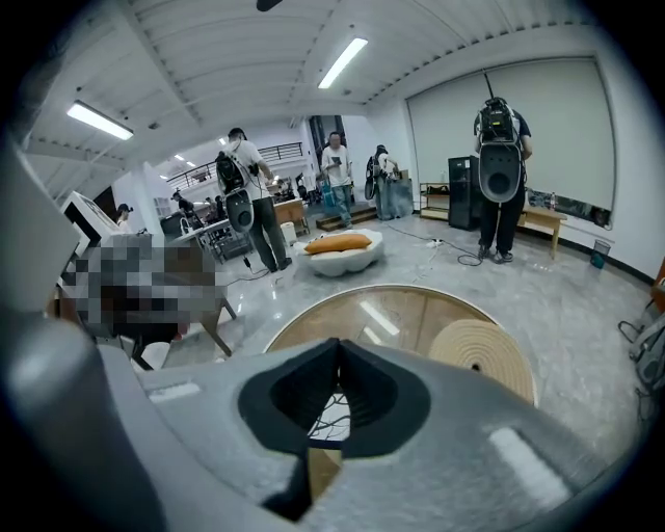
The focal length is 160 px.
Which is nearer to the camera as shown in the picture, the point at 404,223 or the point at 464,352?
the point at 464,352

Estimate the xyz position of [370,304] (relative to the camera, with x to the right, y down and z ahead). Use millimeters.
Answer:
(116, 142, 529)

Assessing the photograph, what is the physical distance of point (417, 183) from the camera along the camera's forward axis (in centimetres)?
318.3

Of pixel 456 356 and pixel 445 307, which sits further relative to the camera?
pixel 445 307

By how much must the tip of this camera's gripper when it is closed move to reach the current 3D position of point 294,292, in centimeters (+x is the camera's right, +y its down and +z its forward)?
(-39.7, 22.1, 136.9)

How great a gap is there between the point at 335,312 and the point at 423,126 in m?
4.031

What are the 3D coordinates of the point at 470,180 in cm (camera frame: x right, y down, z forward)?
(187.0, -117.4, 167.0)

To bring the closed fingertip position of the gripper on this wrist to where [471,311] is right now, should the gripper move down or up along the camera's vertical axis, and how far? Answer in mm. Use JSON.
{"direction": "down", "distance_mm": 80}

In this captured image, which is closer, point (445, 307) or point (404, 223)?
point (445, 307)

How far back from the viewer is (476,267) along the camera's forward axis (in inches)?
47.38

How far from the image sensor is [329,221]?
3492 mm

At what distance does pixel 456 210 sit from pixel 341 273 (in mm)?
2114

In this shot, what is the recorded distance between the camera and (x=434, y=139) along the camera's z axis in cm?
238.8

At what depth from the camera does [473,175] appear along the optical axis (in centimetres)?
161.5

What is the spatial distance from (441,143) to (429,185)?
0.889 metres

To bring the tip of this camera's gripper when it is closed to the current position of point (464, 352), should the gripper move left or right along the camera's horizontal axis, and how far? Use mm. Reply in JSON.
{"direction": "right", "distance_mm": 202}

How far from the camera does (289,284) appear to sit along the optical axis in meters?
1.642

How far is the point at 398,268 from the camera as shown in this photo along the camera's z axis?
147.7cm

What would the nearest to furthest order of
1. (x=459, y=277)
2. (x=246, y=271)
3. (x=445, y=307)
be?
(x=445, y=307) → (x=459, y=277) → (x=246, y=271)

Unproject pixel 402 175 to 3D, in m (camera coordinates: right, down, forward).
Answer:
(1.511, -2.040, 3.197)

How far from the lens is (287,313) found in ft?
3.989

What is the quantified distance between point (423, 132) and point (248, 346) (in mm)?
4439

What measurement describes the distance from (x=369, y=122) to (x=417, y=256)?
13.619 ft

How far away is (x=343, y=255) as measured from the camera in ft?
4.247

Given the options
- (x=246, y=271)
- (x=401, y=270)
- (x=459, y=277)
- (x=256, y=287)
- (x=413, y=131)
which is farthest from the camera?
(x=413, y=131)

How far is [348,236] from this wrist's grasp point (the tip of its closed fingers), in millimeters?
1273

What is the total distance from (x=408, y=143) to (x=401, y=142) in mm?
213
